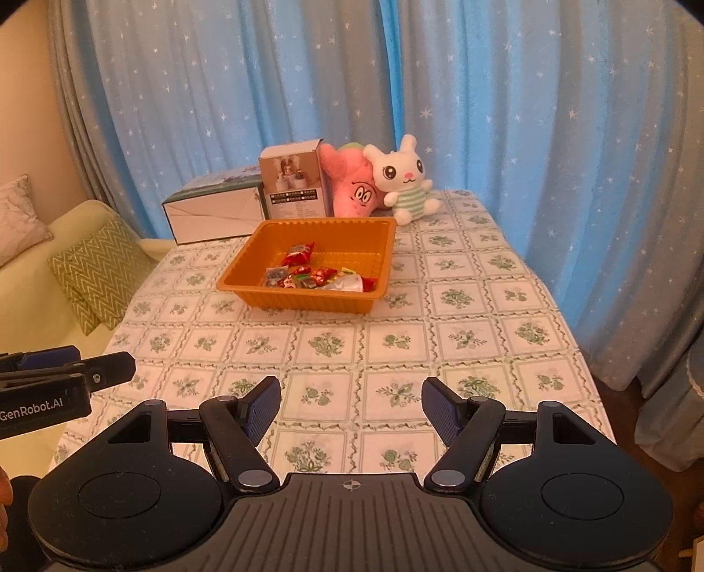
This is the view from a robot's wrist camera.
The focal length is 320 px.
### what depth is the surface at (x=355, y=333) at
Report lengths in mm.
481

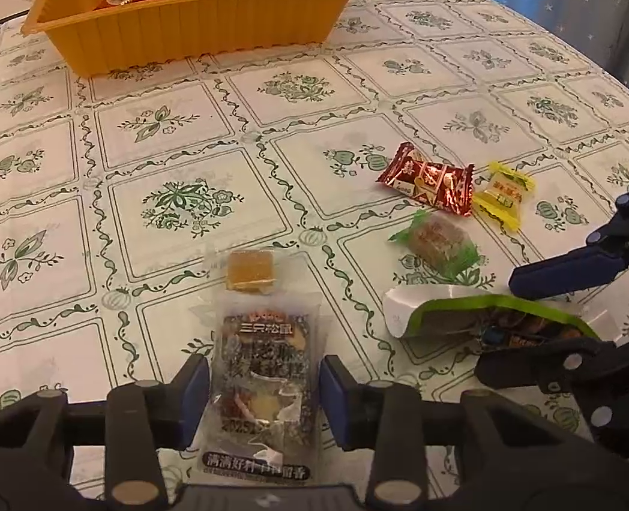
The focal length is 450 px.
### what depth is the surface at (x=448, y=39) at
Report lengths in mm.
392

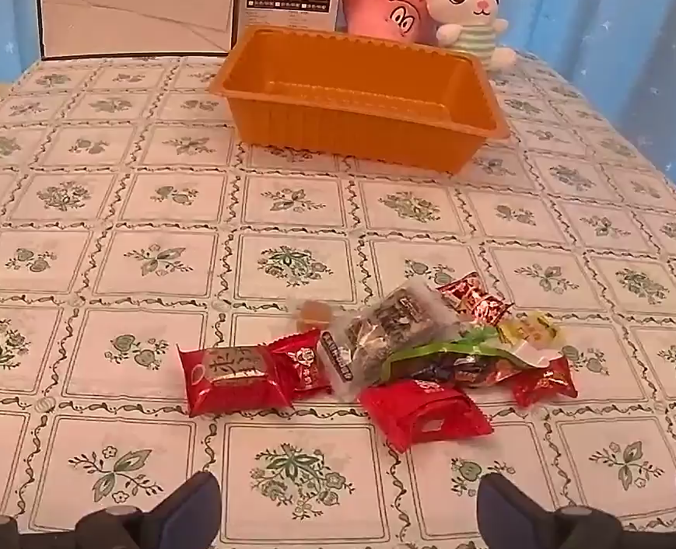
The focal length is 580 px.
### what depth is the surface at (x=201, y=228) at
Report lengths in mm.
448

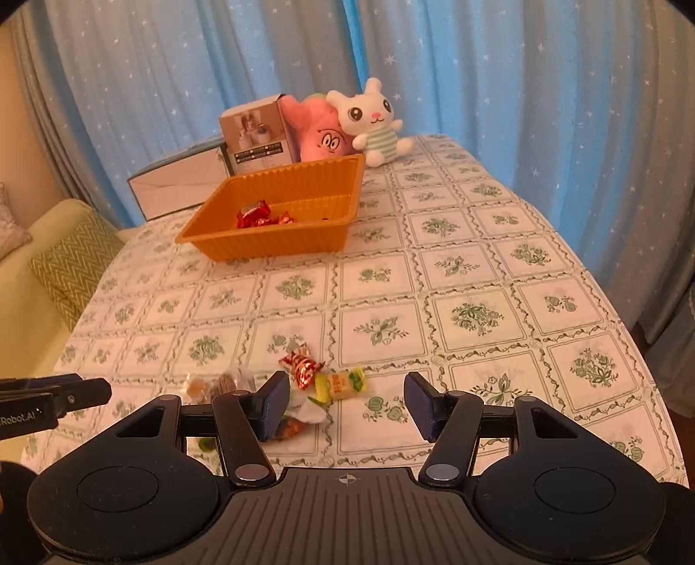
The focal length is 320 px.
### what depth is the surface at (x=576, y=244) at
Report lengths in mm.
949

